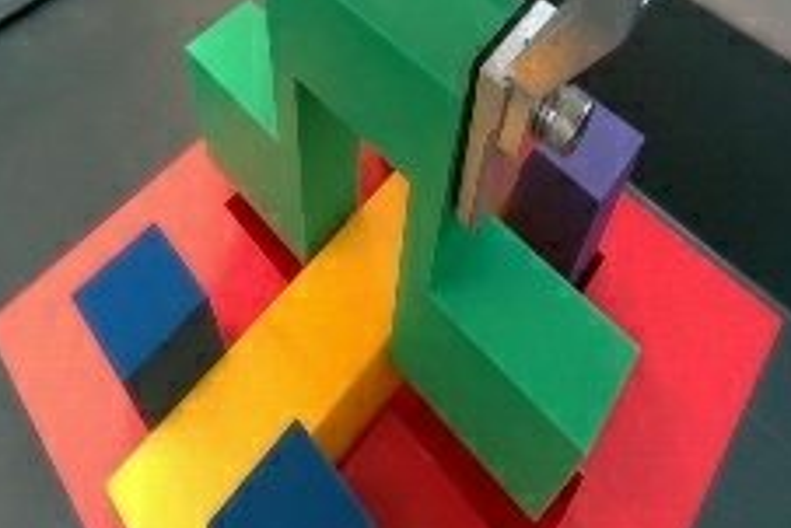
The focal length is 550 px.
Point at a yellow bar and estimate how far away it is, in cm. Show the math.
Position in the image: (320, 358)
Endpoints: (233, 348), (349, 448)
Span in the image = √((349 - 233)² + (448 - 348)²) = 153 px
Real span ≈ 5.0 cm
Depth = focal length × real span / span in the image = 550 × 5.0 / 153 = 18.0 cm
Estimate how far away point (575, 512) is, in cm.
18.5
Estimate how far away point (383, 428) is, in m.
0.199
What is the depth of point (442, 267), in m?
0.153
